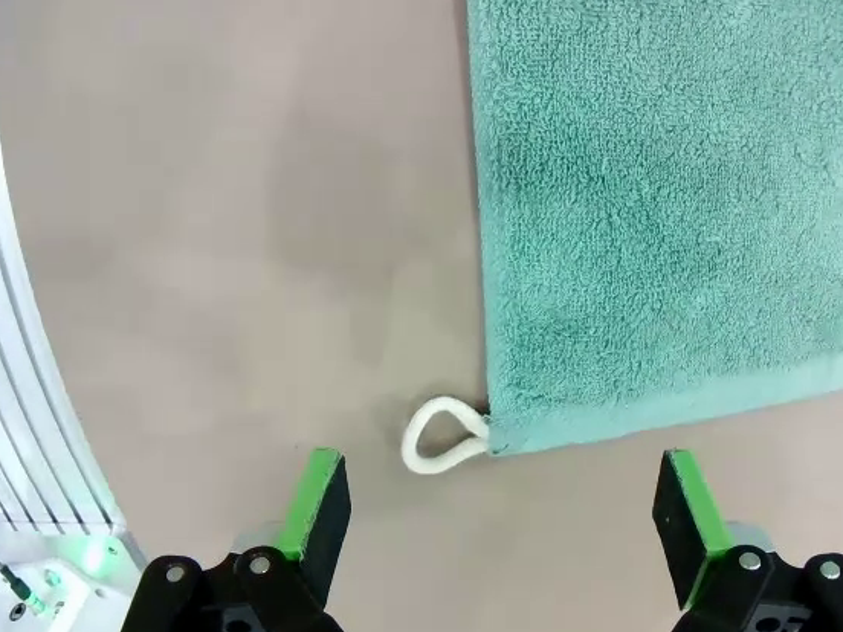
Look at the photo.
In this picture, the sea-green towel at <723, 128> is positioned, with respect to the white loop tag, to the right.
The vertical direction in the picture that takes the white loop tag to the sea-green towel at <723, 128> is up.
